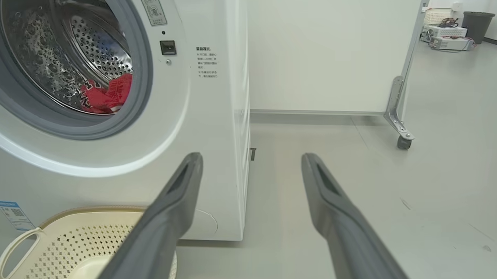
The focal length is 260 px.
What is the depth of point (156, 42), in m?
0.365
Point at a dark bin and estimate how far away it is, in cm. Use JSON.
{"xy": [477, 27], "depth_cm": 219.1}
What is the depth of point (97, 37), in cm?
68.7
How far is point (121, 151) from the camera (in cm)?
47.3
